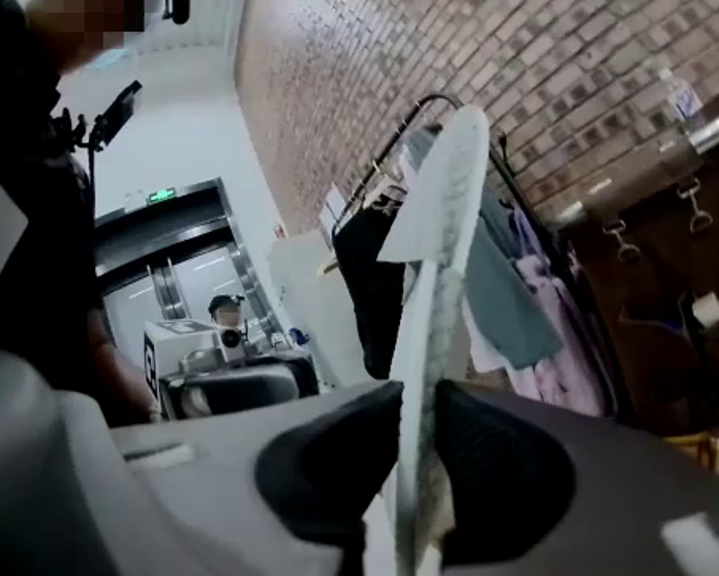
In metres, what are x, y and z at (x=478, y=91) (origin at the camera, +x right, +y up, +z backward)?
(0.361, 0.658, -0.575)

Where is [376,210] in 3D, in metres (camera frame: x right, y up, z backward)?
(0.054, 0.270, -0.811)

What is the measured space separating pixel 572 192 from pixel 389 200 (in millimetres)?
601

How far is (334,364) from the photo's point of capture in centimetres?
181.5

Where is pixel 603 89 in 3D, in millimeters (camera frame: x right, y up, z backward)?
(590, 511, -282)

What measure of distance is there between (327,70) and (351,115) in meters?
0.393

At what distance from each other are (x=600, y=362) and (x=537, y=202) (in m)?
0.510

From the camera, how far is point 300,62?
1350mm

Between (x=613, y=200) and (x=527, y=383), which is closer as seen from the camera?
(x=613, y=200)

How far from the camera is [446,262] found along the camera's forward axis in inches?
4.09

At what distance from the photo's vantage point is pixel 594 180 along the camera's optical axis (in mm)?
413

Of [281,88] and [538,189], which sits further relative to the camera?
[281,88]

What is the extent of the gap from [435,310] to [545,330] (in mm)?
349

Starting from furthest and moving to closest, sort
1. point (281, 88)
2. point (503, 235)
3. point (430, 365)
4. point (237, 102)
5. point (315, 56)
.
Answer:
point (237, 102)
point (281, 88)
point (315, 56)
point (503, 235)
point (430, 365)

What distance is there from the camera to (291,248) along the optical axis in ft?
6.254

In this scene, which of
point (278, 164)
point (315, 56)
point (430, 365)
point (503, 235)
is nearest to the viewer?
point (430, 365)

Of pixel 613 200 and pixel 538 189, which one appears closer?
pixel 613 200

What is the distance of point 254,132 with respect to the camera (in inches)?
105.73

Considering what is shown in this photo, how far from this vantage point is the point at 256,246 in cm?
271.1

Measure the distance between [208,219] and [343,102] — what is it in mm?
2252

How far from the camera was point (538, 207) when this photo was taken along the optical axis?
23.13 inches

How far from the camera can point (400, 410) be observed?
10.2 centimetres

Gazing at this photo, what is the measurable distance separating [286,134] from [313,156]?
0.563 metres
